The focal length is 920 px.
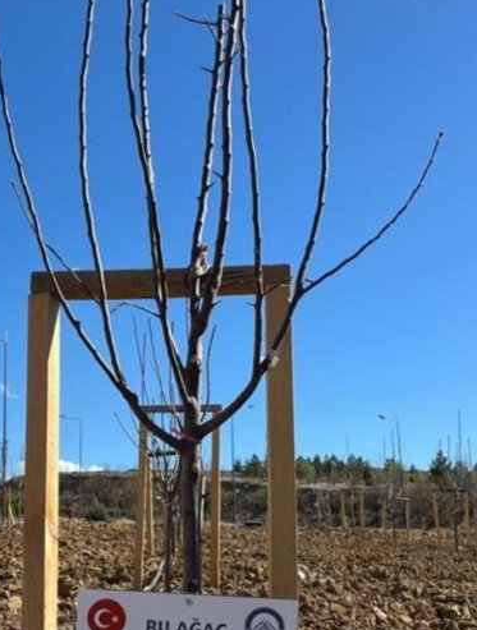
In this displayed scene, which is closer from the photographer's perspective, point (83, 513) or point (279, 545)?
point (279, 545)

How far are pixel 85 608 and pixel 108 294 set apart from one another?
1.44 metres

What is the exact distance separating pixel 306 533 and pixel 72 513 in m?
9.84

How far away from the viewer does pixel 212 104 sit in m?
3.49

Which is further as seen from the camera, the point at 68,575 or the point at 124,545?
the point at 124,545

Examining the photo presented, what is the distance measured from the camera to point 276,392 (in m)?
3.86

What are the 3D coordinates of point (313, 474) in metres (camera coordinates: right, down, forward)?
(4.01, 8.62, 49.77)

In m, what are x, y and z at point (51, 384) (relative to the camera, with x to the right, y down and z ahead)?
(-0.80, 0.30, 3.90)

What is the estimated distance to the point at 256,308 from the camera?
3177 millimetres

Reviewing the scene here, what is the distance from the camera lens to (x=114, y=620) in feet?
9.94

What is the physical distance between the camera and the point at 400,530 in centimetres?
3045

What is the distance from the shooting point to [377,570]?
10.9 meters

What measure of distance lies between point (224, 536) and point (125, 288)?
1353cm

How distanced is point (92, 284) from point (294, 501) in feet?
4.06

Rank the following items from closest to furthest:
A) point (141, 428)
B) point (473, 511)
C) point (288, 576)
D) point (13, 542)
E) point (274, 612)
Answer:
point (274, 612), point (288, 576), point (141, 428), point (13, 542), point (473, 511)

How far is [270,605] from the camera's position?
121 inches

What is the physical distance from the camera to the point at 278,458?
3812 mm

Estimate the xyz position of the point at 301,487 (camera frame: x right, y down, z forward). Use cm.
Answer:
(311, 869, 4641)

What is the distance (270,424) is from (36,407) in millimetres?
991

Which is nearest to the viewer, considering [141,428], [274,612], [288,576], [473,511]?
[274,612]

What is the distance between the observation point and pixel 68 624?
21.6 ft

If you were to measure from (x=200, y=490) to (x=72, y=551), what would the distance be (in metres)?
8.87

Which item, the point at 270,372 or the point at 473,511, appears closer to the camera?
the point at 270,372
